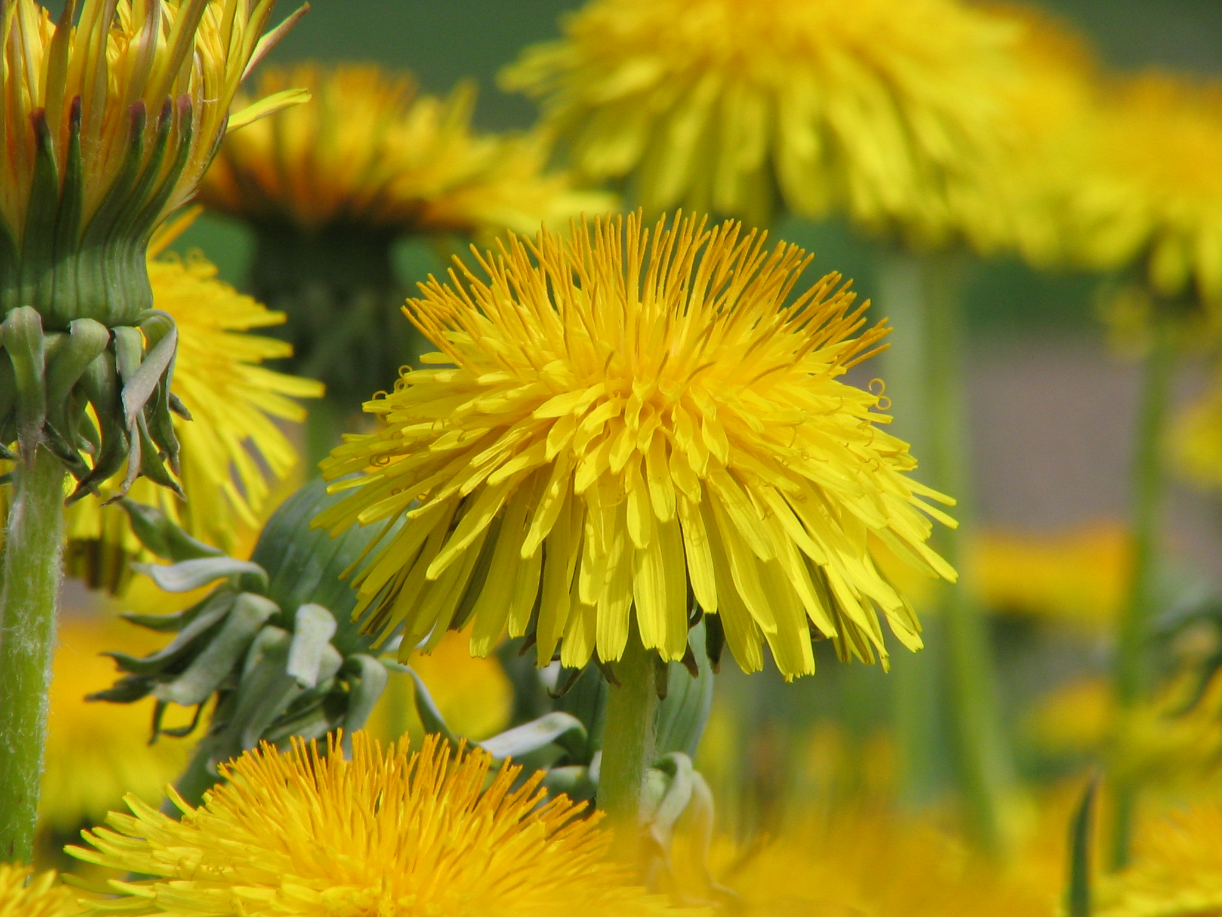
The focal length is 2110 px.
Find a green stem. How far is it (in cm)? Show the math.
Position in the image: (960, 600)
Endpoints: (936, 258), (990, 850)
Size in the image = √((990 - 936)² + (850 - 258)²) = 594 px
True size ≈ 4.7 cm
Distance from the camera = focal length × true size / size in the image = 2110 × 4.7 / 594 = 16.7 cm
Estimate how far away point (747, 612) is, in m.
0.083
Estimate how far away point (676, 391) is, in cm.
8.5
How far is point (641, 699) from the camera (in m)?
0.084
